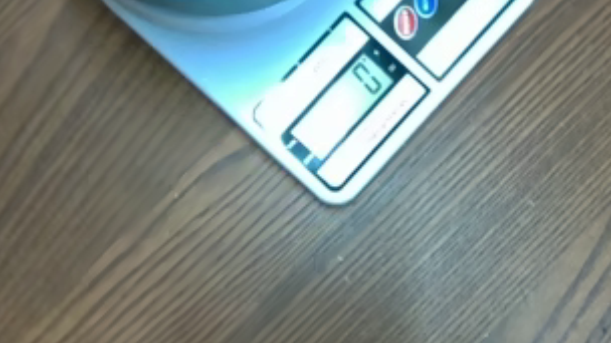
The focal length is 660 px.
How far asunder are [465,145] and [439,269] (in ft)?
0.208

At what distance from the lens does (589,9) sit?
33.0 centimetres

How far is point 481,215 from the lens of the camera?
0.318 meters

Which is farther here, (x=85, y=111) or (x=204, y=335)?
(x=85, y=111)

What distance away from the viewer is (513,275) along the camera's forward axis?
0.312m

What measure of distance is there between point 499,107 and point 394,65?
0.058 meters

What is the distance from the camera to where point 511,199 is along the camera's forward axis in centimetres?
31.8

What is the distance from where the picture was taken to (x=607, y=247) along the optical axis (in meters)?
0.311

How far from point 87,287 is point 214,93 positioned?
11.6cm

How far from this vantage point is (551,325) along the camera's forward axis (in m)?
0.307

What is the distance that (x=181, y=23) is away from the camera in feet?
1.027

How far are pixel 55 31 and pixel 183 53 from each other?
8.0 cm

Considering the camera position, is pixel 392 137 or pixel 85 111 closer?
pixel 392 137

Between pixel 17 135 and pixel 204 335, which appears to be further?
pixel 17 135

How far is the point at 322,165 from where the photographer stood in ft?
1.020

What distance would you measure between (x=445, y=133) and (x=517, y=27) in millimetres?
67

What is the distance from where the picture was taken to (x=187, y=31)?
31.8 centimetres

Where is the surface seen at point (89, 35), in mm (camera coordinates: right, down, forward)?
(-110, -70, 348)

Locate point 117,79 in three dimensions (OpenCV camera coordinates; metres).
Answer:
(-0.095, -0.047, 0.343)

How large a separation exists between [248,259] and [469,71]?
5.73 inches

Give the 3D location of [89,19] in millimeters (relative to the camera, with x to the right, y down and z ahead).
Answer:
(-110, -78, 349)
